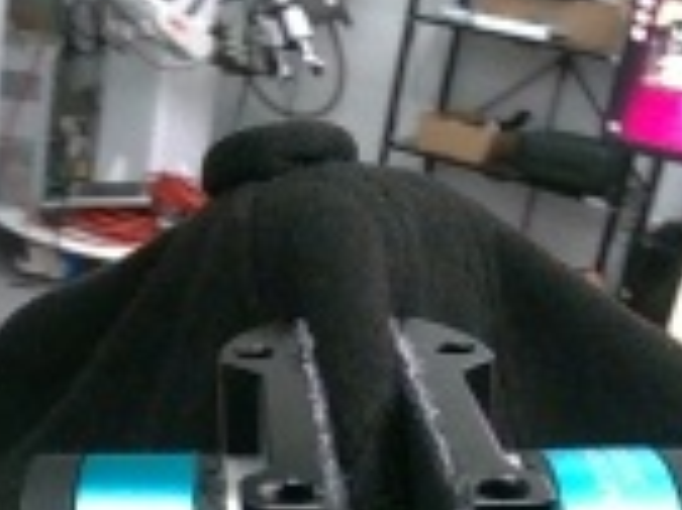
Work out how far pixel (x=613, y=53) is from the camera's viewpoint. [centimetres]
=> Depth: 312.9 centimetres.
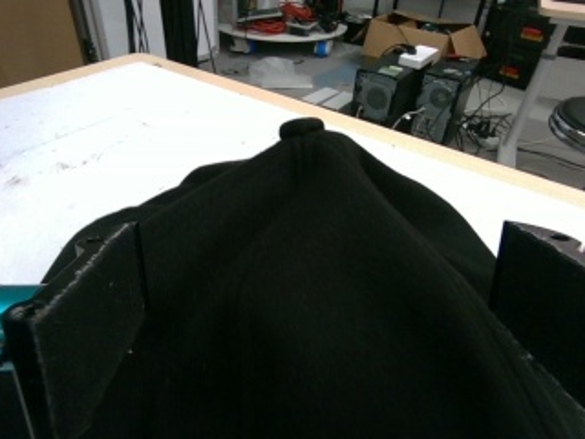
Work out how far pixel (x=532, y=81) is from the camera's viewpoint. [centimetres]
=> Depth: 148.2 centimetres.
